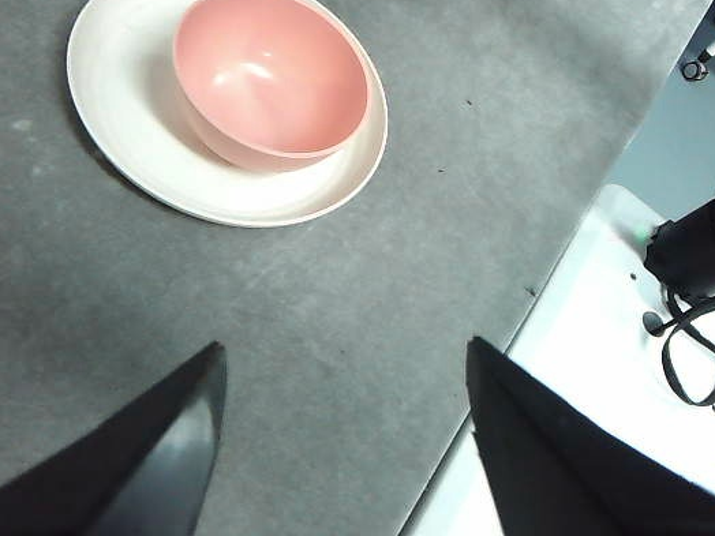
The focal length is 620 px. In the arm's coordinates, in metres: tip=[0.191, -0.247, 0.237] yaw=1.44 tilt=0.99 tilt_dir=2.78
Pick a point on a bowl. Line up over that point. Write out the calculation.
Bowl: at (272, 72)
Going straight down, the gripper lands at: (201, 517)
Offset right in the picture ≈ 0.009 m
Offset up in the picture ≈ 0.267 m
Picture right, in the arm's axes = (cos(yaw), sin(yaw)) = (cos(1.44), sin(1.44)) = (0.130, 0.991)
Picture up, in the arm's axes = (-sin(yaw), cos(yaw)) = (-0.991, 0.130)
Move = offset right · picture right + offset up · picture up = 0.009 · (0.130, 0.991) + 0.267 · (-0.991, 0.130) = (-0.263, 0.044) m
Goal = tip + move = (0.191, -0.247) + (-0.263, 0.044) = (-0.072, -0.203) m
Length of the move = √((-0.263)² + 0.044²) = 0.267 m
Lined up to begin with (within 0.02 m)? 0.267 ≥ 0.02, so no
